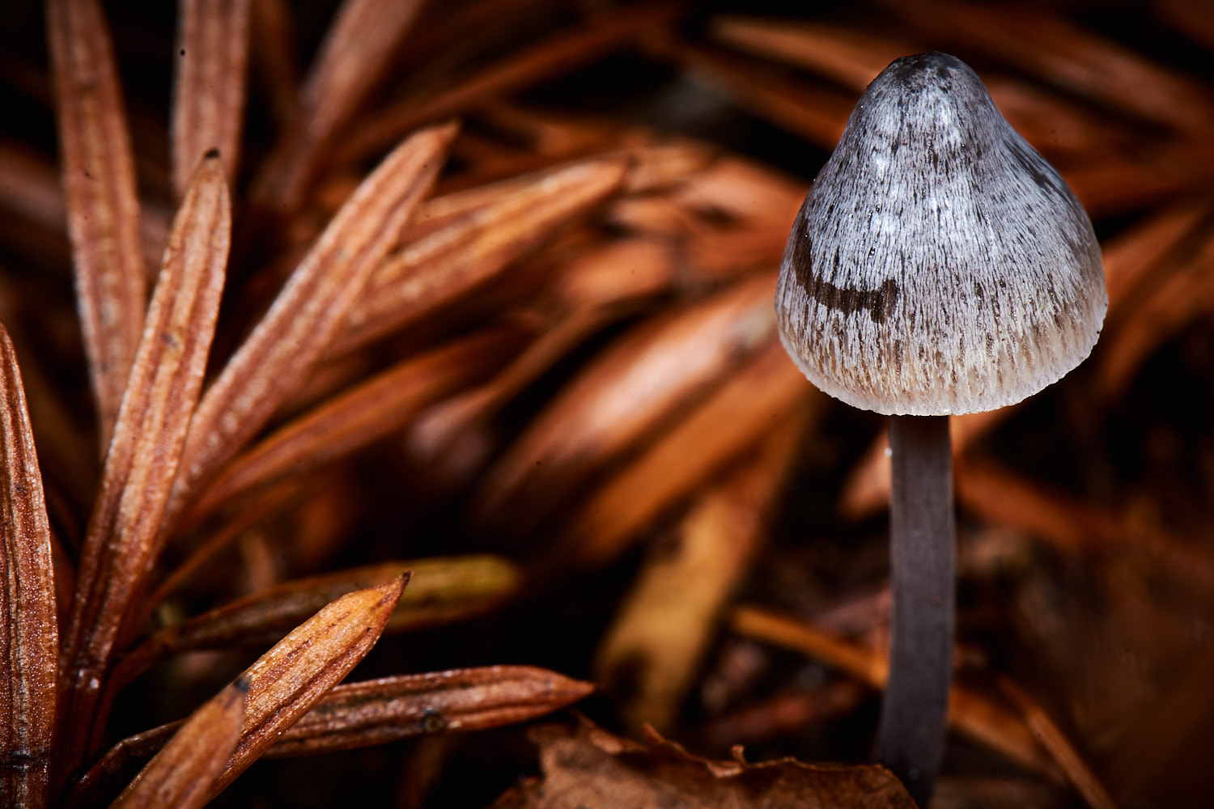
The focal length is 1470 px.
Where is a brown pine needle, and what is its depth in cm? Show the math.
Pixel: (145, 439)
Edges: (72, 764), (218, 158)
Size in the image = √((218 - 72)² + (764 - 158)²) = 623 px
Actual size ≈ 2.0 cm
Depth = focal length · actual size / size in the image = 1470 · 2.0 / 623 = 4.7 cm
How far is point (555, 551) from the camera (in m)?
0.063
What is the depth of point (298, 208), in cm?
6.4
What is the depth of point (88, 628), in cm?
4.6
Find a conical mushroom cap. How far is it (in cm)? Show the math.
Pixel: (939, 255)
Edges: (922, 56), (951, 412)
Size in the image = √((951 - 922)² + (412 - 56)²) = 357 px
Actual size ≈ 1.0 cm
Depth = focal length · actual size / size in the image = 1470 · 1.0 / 357 = 4.1 cm
